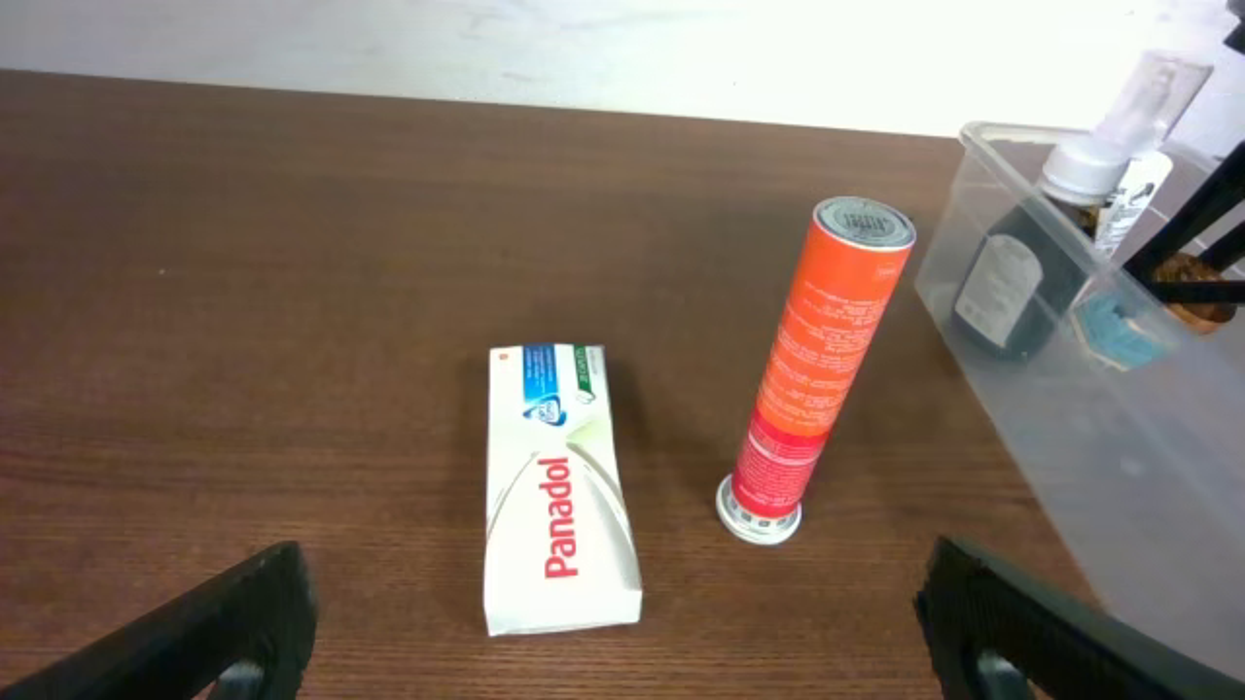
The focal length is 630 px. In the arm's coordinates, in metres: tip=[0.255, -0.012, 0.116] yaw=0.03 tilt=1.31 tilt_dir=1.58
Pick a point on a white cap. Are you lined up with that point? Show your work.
White cap: at (1086, 164)
Spot straight below the gripper: below the image
Gap right in the image ≈ 0.242 m
Gap up in the image ≈ 0.259 m
Image right, in the arm's axes = (cos(yaw), sin(yaw)) = (cos(0.03), sin(0.03)) = (1.000, 0.030)
Image up, in the arm's axes = (-sin(yaw), cos(yaw)) = (-0.030, 1.000)
Move = gap right * image right + gap up * image up = 0.242 * (1.000, 0.030) + 0.259 * (-0.030, 1.000) = (0.234, 0.266) m
New position = tip + move = (0.255, -0.012) + (0.234, 0.266) = (0.489, 0.254) m
Length of the move = sqrt(0.234^2 + 0.266^2) = 0.354 m
Lined up (within 0.02 m)? 0.354 >= 0.02, so no
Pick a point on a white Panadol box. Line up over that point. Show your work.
White Panadol box: at (559, 547)
Spot straight below the gripper: below the image
Gap right in the image ≈ -0.013 m
Gap up in the image ≈ 0.066 m
Image right, in the arm's axes = (cos(yaw), sin(yaw)) = (cos(0.03), sin(0.03)) = (1.000, 0.030)
Image up, in the arm's axes = (-sin(yaw), cos(yaw)) = (-0.030, 1.000)
Move = gap right * image right + gap up * image up = -0.013 * (1.000, 0.030) + 0.066 * (-0.030, 1.000) = (-0.015, 0.066) m
New position = tip + move = (0.255, -0.012) + (-0.015, 0.066) = (0.240, 0.054) m
Length of the move = sqrt((-0.015)^2 + 0.066^2) = 0.068 m
Already lined up (within 0.02 m)? 0.068 >= 0.02, so no
